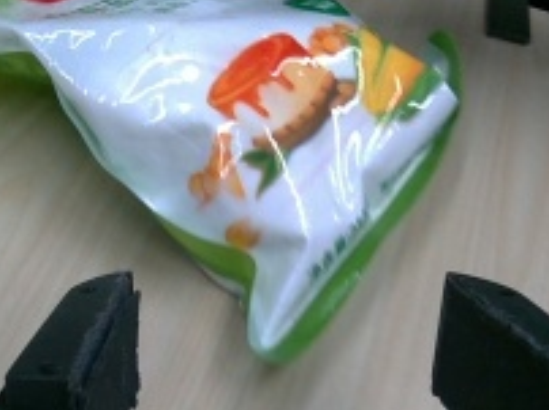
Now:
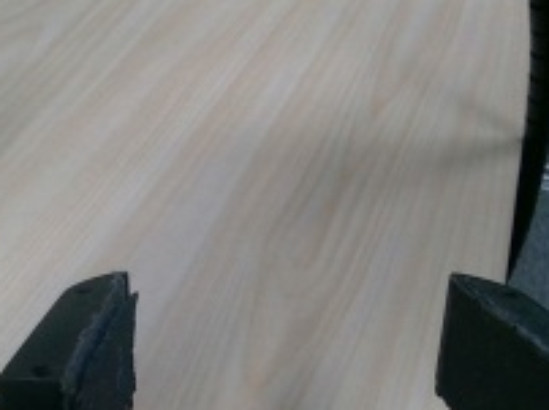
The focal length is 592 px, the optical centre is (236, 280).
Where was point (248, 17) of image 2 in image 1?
hidden
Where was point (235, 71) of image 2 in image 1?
hidden
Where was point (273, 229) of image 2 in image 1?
out of view
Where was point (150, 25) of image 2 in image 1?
hidden
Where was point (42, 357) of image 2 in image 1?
on the gripper
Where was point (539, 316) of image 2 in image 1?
on the gripper
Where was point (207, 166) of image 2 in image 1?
out of view
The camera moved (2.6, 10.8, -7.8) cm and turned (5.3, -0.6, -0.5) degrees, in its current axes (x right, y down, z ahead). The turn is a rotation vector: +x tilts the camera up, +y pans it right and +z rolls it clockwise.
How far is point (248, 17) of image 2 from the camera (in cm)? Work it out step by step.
Same point in image 1: hidden, so can't triangulate
Depth by eye ≈ 31.2 cm
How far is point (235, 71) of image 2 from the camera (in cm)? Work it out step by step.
Same point in image 1: hidden, so can't triangulate
Depth by eye ≈ 27.9 cm
